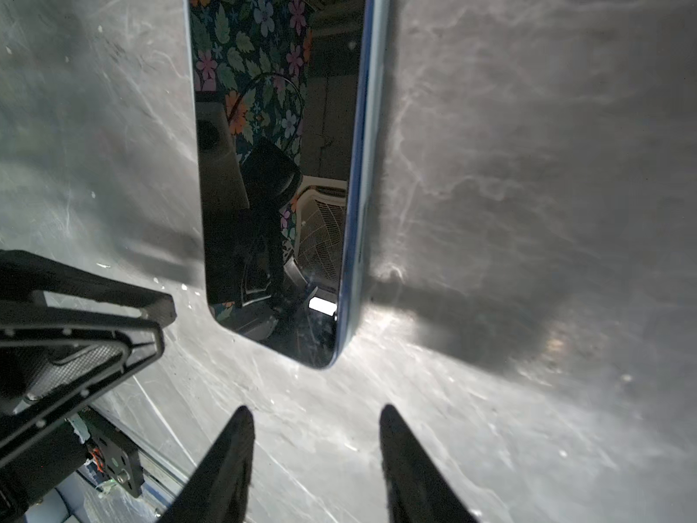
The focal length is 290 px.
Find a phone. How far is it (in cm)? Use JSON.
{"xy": [286, 60], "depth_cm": 10.2}
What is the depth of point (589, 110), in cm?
7.3
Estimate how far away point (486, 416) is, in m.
0.110
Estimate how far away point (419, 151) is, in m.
0.095
